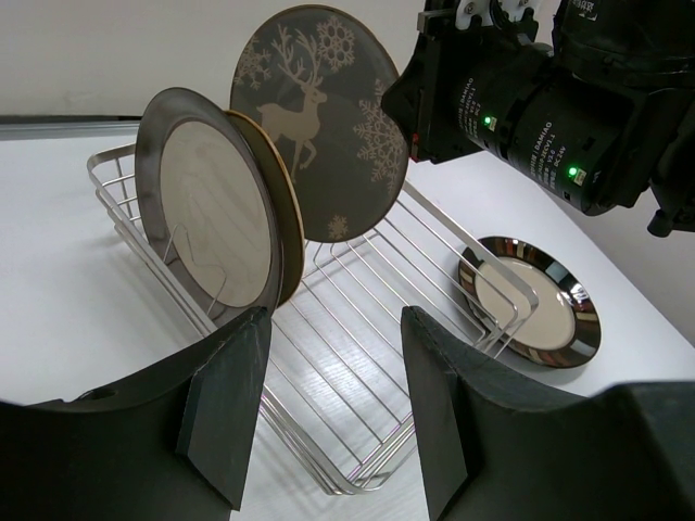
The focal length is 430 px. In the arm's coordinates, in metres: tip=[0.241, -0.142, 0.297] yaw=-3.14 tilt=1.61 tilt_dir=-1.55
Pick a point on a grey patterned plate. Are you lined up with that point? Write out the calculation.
Grey patterned plate: pixel (203, 198)
Spot straight below the gripper: (248, 501)
Error right in the image ≈ -0.087 m
Error up in the image ≈ 0.208 m
Image right, in the arm's axes = (cos(yaw), sin(yaw)) = (cos(-3.14), sin(-3.14)) = (-1.000, -0.002)
Image up, in the arm's axes = (-sin(yaw), cos(yaw)) = (0.002, -1.000)
Move = error right · image right + error up · image up = -0.087 · (-1.000, -0.002) + 0.208 · (0.002, -1.000) = (0.087, -0.208) m
Goal = tip + move = (0.241, -0.142) + (0.087, -0.208) = (0.328, -0.350) m
Length of the move = √(0.087² + (-0.208)²) = 0.225 m
Lined up (within 0.02 m)? 0.225 ≥ 0.02, so no
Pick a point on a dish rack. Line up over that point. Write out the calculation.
Dish rack: pixel (333, 402)
Spot straight below the gripper: (248, 501)
Error right in the image ≈ 0.071 m
Error up in the image ≈ 0.097 m
Image right, in the arm's axes = (cos(yaw), sin(yaw)) = (cos(-3.14), sin(-3.14)) = (-1.000, -0.002)
Image up, in the arm's axes = (-sin(yaw), cos(yaw)) = (0.002, -1.000)
Move = error right · image right + error up · image up = 0.071 · (-1.000, -0.002) + 0.097 · (0.002, -1.000) = (-0.071, -0.097) m
Goal = tip + move = (0.241, -0.142) + (-0.071, -0.097) = (0.170, -0.239) m
Length of the move = √((-0.071)² + (-0.097)²) = 0.120 m
Lined up before the move (within 0.02 m)? 0.120 ≥ 0.02, so no
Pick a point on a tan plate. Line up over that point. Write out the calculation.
Tan plate: pixel (272, 165)
Spot straight below the gripper: (248, 501)
Error right in the image ≈ -0.033 m (as if seen from straight overhead; perspective puts the point's pixel right of the landing spot)
Error up in the image ≈ 0.194 m
Image right, in the arm's axes = (cos(yaw), sin(yaw)) = (cos(-3.14), sin(-3.14)) = (-1.000, -0.002)
Image up, in the arm's axes = (-sin(yaw), cos(yaw)) = (0.002, -1.000)
Move = error right · image right + error up · image up = -0.033 · (-1.000, -0.002) + 0.194 · (0.002, -1.000) = (0.033, -0.194) m
Goal = tip + move = (0.241, -0.142) + (0.033, -0.194) = (0.274, -0.336) m
Length of the move = √(0.033² + (-0.194)²) = 0.197 m
Lined up before the move (within 0.02 m)? 0.197 ≥ 0.02, so no
